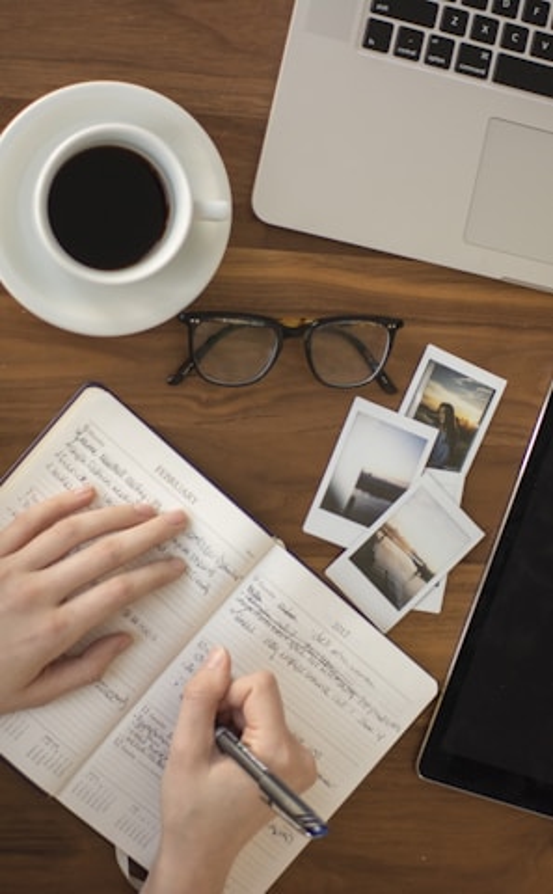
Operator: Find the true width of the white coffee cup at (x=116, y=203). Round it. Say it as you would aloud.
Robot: Nine centimetres.
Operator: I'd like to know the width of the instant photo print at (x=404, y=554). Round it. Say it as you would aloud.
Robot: Five centimetres.
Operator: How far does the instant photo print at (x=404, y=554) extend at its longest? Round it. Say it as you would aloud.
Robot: Nine centimetres.
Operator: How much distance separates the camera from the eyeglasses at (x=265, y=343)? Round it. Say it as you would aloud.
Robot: Ninety-four centimetres.
